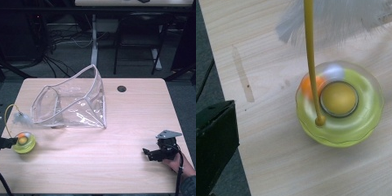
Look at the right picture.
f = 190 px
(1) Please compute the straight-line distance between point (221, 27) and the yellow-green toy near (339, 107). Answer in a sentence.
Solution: It's about 8.5 inches.
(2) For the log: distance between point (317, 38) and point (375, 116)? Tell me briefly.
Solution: Looks like 5.5 inches.
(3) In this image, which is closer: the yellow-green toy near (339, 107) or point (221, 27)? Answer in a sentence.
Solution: The yellow-green toy near (339, 107) is closest.
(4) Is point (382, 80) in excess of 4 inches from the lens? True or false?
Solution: true
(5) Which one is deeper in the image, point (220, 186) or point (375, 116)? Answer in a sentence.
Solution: Point (220, 186) sits farther back.
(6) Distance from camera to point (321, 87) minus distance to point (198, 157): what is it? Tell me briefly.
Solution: by 4.9 inches
